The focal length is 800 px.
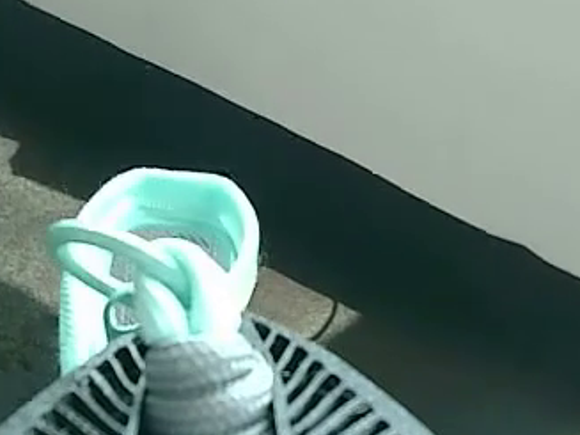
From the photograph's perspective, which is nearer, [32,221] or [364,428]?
[364,428]

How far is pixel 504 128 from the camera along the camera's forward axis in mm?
481

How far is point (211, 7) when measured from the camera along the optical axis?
47.9 cm

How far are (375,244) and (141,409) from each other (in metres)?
0.432

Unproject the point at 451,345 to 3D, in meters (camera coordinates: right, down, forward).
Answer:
(0.097, 0.077, 0.496)

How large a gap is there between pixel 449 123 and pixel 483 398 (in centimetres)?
16.2

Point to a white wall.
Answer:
[403, 6]

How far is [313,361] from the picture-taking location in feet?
0.380

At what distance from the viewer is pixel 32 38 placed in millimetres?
561

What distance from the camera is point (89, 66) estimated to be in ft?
1.859

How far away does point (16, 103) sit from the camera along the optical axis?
0.523 metres

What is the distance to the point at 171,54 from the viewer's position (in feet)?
1.681

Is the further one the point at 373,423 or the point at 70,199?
the point at 70,199

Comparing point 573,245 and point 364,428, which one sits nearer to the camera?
point 364,428

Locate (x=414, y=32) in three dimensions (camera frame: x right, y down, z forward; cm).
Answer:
(7.0, -10.4, 45.4)

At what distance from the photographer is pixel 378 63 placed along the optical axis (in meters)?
0.474

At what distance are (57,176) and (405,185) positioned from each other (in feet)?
0.727

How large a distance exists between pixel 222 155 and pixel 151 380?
0.443 m
